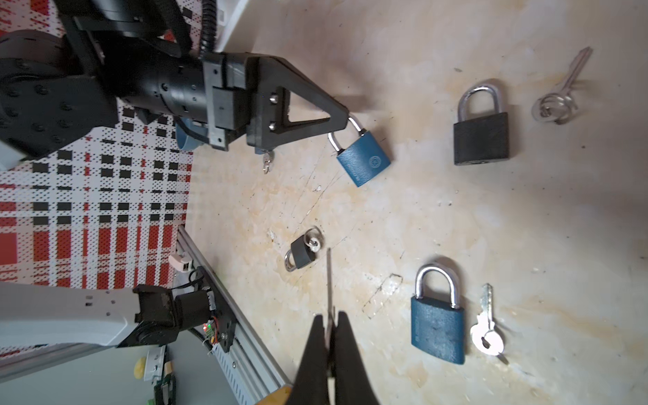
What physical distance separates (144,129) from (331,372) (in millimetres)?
726

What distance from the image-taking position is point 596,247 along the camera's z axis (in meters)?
0.125

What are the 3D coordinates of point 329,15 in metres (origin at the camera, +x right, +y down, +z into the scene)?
(0.007, -0.205, 0.268)

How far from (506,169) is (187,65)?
0.802ft

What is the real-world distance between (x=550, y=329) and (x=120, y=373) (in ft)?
3.311

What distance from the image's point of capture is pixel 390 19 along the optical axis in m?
0.213

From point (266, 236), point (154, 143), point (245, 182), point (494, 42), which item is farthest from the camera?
point (154, 143)

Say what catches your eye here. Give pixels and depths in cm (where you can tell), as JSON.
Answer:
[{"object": "thin key", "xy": [329, 278]}, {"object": "ringed key", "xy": [562, 95], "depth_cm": 12.5}, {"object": "blue padlock", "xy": [364, 160], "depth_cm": 20.9}]

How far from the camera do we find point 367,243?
230 millimetres

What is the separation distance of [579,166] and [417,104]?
0.359 feet

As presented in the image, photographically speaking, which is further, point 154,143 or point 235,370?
point 154,143

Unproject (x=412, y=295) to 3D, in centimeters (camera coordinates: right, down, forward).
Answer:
(7.5, 7.4, 19.8)

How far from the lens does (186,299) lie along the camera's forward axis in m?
0.446

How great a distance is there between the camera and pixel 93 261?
0.598m

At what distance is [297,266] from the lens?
0.290m

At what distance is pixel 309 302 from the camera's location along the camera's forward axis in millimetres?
290

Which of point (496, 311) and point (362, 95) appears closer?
point (496, 311)

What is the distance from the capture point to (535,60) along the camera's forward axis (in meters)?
0.142
